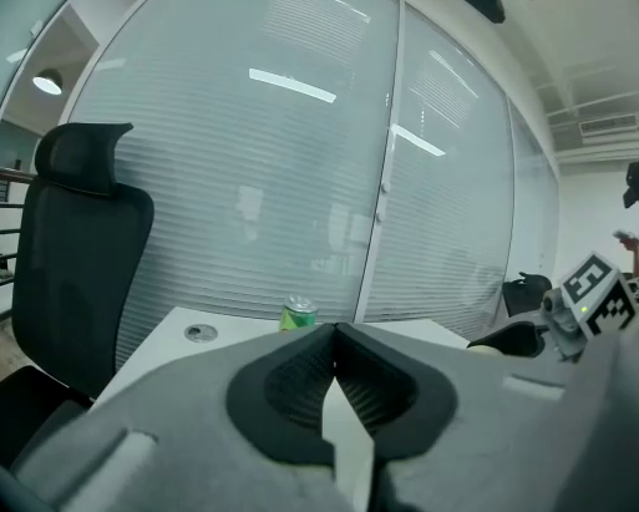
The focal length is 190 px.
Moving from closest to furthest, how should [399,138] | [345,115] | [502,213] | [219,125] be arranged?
[219,125]
[345,115]
[399,138]
[502,213]

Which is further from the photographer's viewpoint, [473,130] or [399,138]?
[473,130]

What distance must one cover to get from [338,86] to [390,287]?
2.258ft

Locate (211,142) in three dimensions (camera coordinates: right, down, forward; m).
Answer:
(-0.286, -0.284, 0.403)

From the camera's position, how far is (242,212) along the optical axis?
461 mm

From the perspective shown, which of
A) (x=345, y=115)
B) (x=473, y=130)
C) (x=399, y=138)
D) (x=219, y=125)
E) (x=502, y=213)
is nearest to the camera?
(x=219, y=125)

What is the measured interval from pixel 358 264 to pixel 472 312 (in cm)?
79.3

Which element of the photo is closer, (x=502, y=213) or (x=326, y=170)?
(x=326, y=170)

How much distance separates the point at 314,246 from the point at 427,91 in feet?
2.614

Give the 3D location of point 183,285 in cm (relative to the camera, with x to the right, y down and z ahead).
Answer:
(-36.0, 8.5, 44.9)

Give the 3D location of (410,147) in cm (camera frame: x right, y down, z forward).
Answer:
(31.8, -38.1, 55.1)

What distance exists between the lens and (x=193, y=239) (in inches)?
17.29

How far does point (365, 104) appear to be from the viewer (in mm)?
485

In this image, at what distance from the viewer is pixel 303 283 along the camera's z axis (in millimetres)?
537

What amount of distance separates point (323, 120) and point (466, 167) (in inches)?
26.98

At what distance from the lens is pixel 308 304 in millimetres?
333

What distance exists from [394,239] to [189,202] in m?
0.606

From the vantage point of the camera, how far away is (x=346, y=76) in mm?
450

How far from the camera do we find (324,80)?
437mm

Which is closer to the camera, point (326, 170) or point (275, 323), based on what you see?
point (275, 323)

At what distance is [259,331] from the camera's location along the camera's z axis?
0.403 m

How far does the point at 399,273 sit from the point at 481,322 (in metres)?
0.805

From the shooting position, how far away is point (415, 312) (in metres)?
0.675
